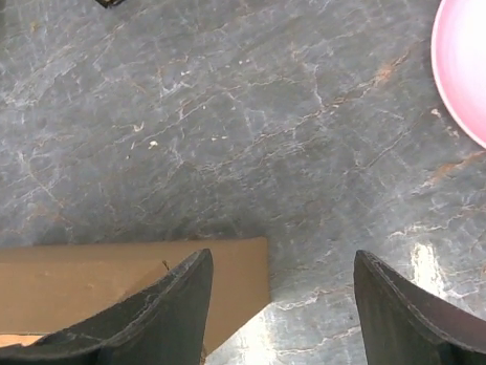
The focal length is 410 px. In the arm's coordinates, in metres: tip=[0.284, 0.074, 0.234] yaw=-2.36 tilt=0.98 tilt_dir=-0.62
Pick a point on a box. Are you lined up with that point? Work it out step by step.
Box: at (15, 295)
Spot straight below the gripper: (344, 248)
Offset right in the image ≈ -0.153 m
Offset up in the image ≈ -0.021 m
Image right, in the arm's axes = (cos(yaw), sin(yaw)) = (cos(-2.36), sin(-2.36)) = (-0.710, -0.704)
Image up, in the arm's axes = (-sin(yaw), cos(yaw)) = (0.704, -0.710)
Move = offset right * image right + offset up * image up = -0.153 * (-0.710, -0.704) + (-0.021) * (0.704, -0.710) = (0.094, 0.123) m
New position = tip + move = (0.284, 0.074) + (0.094, 0.123) = (0.378, 0.197) m
Distance to move = sqrt(0.094^2 + 0.123^2) = 0.155 m
Lined up (within 0.02 m)? 0.155 >= 0.02, so no
